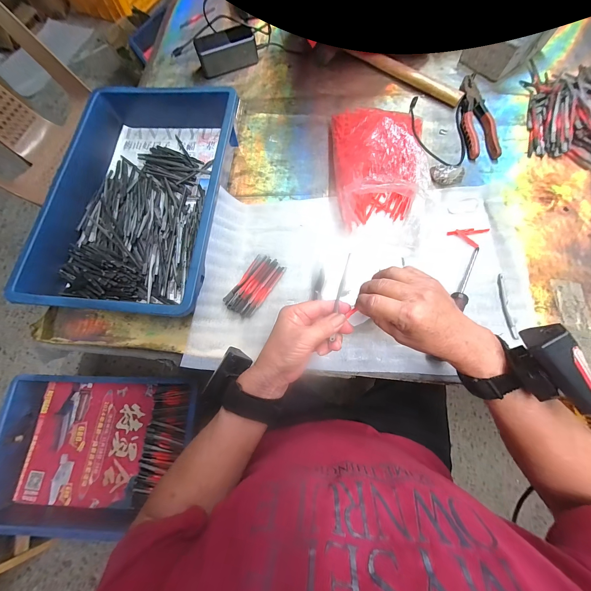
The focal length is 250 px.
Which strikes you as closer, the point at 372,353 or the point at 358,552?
the point at 358,552

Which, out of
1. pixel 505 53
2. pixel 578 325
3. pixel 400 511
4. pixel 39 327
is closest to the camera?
pixel 400 511

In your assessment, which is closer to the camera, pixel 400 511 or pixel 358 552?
pixel 358 552

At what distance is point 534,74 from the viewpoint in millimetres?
524

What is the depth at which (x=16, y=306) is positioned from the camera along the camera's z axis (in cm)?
98.4

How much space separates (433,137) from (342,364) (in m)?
0.48

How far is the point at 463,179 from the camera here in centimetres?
46.4

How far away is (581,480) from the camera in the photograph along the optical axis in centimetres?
21.0

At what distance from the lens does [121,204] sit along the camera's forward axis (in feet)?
1.51

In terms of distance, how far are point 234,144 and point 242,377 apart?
0.44 meters

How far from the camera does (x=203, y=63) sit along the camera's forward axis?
56.0 cm

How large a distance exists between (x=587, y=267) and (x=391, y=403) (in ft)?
1.27

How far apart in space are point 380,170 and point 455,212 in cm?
16.4

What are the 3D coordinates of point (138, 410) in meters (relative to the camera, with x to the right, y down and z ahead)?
(-0.373, 0.275, 0.597)

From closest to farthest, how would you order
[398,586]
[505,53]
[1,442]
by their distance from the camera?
[398,586] → [505,53] → [1,442]

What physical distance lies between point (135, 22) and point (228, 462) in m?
1.84

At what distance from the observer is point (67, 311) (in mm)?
437

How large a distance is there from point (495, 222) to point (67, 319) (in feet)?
2.48

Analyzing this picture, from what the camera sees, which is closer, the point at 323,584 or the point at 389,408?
the point at 323,584

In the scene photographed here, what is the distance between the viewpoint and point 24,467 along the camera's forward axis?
0.57 m

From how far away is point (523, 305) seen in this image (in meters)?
0.39

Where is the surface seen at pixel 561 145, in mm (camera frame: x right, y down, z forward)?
(487, -275, 460)

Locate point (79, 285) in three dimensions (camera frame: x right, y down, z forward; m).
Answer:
(-0.347, -0.017, 0.403)
